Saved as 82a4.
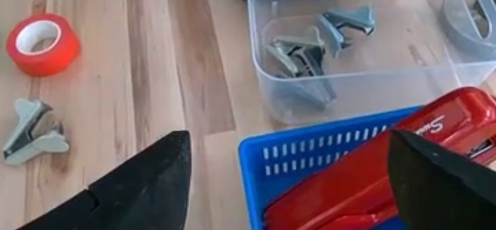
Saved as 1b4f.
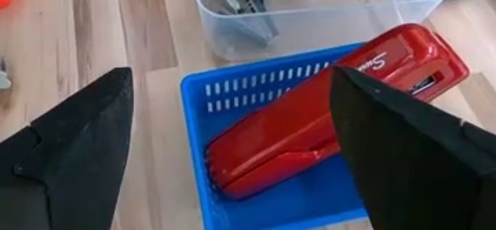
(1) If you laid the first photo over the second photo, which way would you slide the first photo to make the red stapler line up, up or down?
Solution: Up
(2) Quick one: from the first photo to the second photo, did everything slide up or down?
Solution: Up
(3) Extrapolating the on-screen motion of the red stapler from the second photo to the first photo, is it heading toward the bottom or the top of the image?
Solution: The bottom
